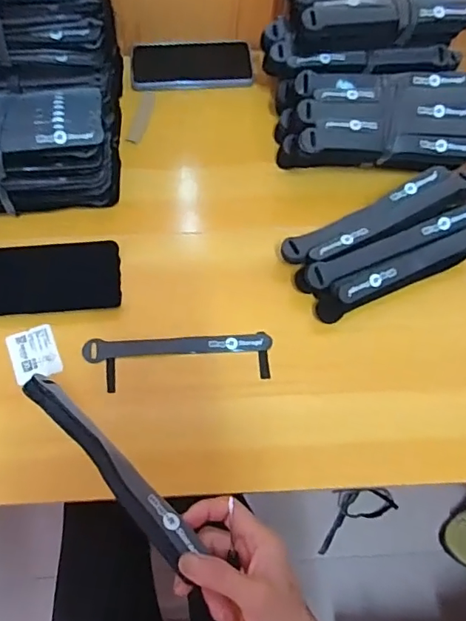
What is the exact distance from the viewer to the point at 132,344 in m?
0.531

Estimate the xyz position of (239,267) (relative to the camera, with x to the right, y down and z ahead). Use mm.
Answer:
(2, -45, 603)

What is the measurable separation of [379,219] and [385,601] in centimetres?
70.2

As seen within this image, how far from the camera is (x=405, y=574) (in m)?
0.912

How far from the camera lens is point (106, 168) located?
1.821ft

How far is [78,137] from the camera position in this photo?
1.670 feet

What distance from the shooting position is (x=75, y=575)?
0.514 m

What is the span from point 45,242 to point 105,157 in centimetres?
12.5

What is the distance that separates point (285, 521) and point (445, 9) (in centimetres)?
80.4

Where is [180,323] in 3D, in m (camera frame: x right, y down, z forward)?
(-0.063, 0.019, 0.560)

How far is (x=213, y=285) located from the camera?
59.0 cm

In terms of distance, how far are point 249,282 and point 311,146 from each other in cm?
16.0

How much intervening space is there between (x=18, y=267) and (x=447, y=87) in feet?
1.757

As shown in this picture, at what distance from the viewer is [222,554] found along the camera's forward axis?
0.359 m

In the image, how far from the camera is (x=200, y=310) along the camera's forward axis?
22.58 inches

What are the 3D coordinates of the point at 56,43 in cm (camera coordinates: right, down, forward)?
(-18.0, -26.2, 50.8)

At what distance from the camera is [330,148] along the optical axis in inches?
23.05

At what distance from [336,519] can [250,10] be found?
2.760 feet
